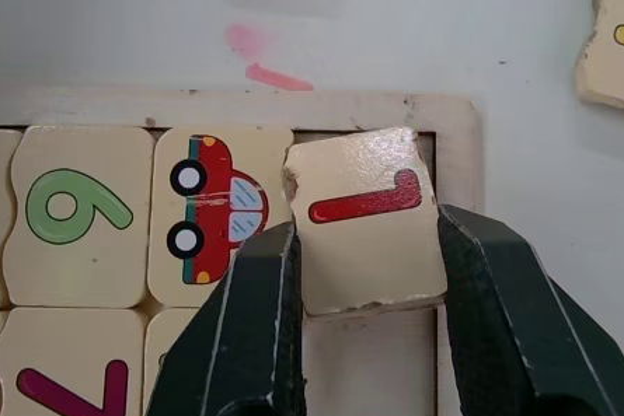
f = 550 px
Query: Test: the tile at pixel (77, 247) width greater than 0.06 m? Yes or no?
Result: no
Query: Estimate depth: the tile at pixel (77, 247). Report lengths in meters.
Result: 0.107
